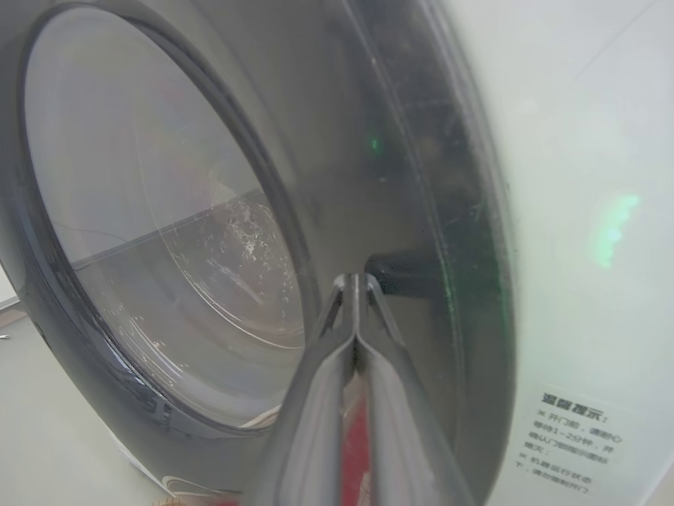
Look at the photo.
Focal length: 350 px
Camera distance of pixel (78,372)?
30.7 cm
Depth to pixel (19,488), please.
47.9 cm
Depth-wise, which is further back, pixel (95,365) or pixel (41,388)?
pixel (41,388)
